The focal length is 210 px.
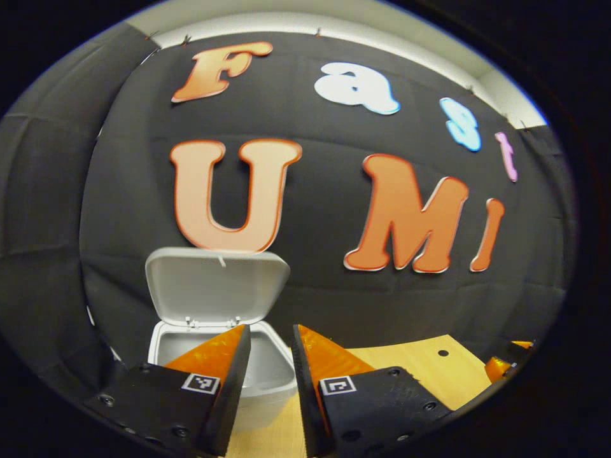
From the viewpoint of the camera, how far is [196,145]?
17.56 inches

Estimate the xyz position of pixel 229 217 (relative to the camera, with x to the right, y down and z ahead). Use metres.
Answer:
(-0.193, -0.033, 0.492)

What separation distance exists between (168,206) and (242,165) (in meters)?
0.256

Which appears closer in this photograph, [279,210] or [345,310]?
[279,210]

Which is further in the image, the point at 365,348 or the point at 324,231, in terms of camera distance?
the point at 365,348

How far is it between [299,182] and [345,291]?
0.357 metres

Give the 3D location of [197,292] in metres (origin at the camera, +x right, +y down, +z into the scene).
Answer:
(-0.177, 0.122, 0.291)

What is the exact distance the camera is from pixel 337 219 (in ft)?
1.628

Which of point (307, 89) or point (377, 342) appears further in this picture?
point (377, 342)

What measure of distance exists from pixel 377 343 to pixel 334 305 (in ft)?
1.089

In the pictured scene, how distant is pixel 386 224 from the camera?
0.503 meters

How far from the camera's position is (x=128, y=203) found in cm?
41.9

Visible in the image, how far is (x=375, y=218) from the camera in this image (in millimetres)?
498

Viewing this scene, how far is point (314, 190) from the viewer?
18.85 inches

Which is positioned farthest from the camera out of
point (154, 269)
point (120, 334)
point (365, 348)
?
point (365, 348)

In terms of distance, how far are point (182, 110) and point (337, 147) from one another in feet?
1.553

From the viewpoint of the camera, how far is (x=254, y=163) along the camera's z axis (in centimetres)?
45.0

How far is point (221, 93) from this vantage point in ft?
1.433

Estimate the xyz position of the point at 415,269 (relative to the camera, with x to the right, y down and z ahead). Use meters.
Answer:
(0.339, 0.134, 0.546)

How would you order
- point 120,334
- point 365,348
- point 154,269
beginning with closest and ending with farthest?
point 154,269
point 120,334
point 365,348

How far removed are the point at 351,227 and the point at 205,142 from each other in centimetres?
45.7

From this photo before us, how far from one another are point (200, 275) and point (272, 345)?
0.700 ft

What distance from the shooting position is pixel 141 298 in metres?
0.468
